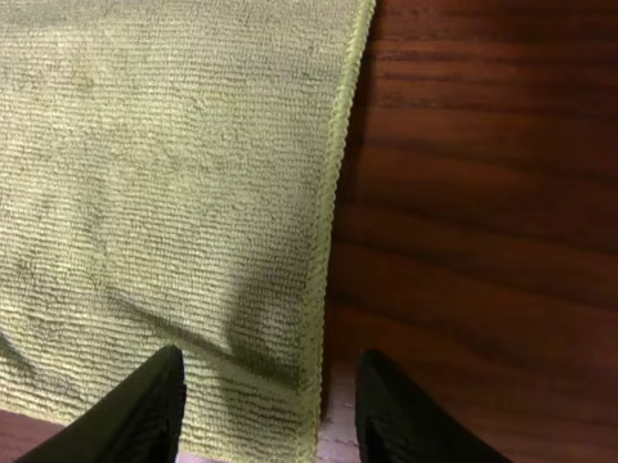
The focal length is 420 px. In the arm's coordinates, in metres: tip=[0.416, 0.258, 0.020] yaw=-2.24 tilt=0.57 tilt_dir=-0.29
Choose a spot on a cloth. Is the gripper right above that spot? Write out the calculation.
Cloth: pixel (101, 136)
Going straight down, the gripper lands at: (288, 360)
Gap right in the image ≈ -0.066 m
Gap up in the image ≈ 0.072 m
Image right, in the arm's axes = (cos(yaw), sin(yaw)) = (cos(-2.24), sin(-2.24)) = (-0.620, -0.784)
Image up, in the arm's axes = (-sin(yaw), cos(yaw)) = (0.784, -0.620)
Move = gap right × image right + gap up × image up = -0.066 × (-0.620, -0.784) + 0.072 × (0.784, -0.620) = (0.097, 0.007) m
New position = tip + move = (0.416, 0.258) + (0.097, 0.007) = (0.513, 0.265) m
Length of the move = √(0.097² + 0.007²) = 0.097 m
Lined up (within 0.02 m)? 0.097 ≥ 0.02, so no
